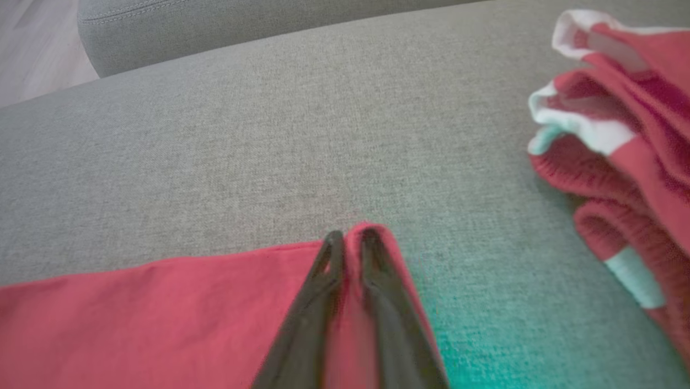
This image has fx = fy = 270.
Input: Who is nearer to the camera, the spot at pixel (469, 25) or the spot at pixel (451, 270)? Tell me briefly.
Output: the spot at pixel (451, 270)
Input: Who is nearer to the camera, the spot at pixel (513, 371) or the spot at pixel (451, 15)? Tell me briefly.
Output: the spot at pixel (513, 371)
Input: What's the z-distance of the spot at pixel (535, 293) from the camera? Tell me briefly.
Output: Looks like 3.5 inches.
Input: Estimate how far from the lens the spot at pixel (90, 331) is. Tell me briefly.
Output: Roughly 3.8 inches from the viewpoint.
Input: Report the depth value at the spot at pixel (135, 313). Tell me briefly.
Output: Its depth is about 3.9 inches.
